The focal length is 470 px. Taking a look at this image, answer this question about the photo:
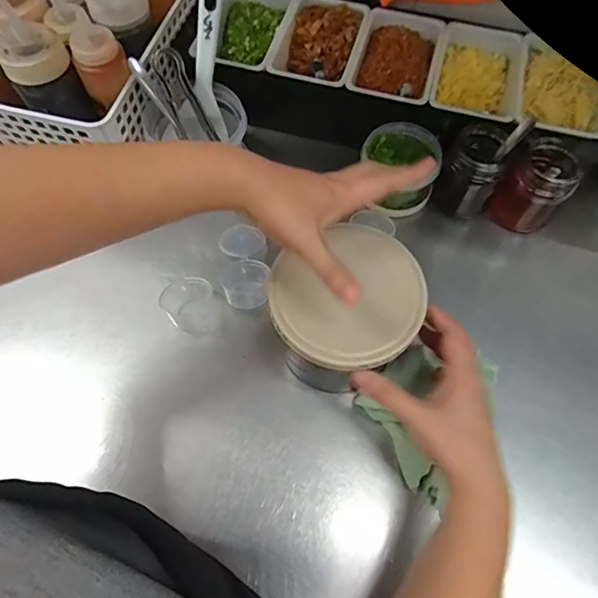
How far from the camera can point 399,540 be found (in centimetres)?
39.9

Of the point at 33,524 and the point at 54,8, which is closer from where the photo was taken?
the point at 33,524

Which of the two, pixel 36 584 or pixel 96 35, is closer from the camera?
pixel 36 584

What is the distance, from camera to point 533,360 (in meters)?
0.469

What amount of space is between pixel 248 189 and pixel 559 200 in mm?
355

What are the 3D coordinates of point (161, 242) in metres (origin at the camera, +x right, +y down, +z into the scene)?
(-0.147, -0.061, 0.501)

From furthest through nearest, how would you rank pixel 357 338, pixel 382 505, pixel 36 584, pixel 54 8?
pixel 54 8
pixel 382 505
pixel 357 338
pixel 36 584

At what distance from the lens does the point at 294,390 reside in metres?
0.447

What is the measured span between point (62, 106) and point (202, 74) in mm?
142

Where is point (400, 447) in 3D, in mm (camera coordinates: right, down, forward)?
(90, 131, 414)

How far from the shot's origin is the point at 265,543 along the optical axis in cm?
39.2

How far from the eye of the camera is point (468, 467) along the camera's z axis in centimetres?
30.8

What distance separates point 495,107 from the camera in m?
0.553

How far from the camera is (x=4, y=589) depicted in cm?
17.0

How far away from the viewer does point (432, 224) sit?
0.569 metres

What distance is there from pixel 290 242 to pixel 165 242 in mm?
240

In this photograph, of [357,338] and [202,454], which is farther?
[202,454]

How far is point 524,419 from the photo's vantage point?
0.442 meters

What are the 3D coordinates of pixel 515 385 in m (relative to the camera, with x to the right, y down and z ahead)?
(0.211, 0.084, 0.455)

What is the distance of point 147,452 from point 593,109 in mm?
567

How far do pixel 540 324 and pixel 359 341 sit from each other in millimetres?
239

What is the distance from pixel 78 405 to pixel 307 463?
22.3 cm

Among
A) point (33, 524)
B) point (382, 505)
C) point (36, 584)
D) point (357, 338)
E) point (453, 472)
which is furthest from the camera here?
point (382, 505)
